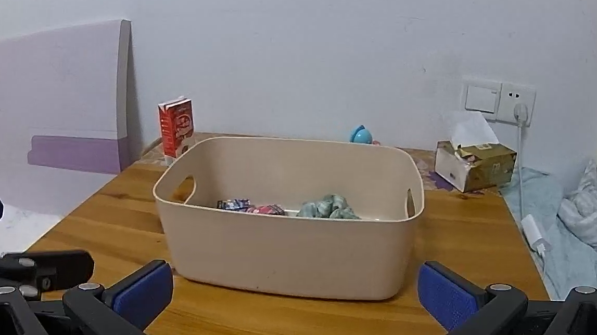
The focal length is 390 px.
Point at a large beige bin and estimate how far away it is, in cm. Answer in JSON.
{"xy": [265, 253], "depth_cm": 38.4}
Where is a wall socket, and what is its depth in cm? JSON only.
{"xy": [513, 94], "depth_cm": 72.3}
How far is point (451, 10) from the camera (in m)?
0.688
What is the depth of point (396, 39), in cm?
73.5
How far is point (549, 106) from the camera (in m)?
0.712
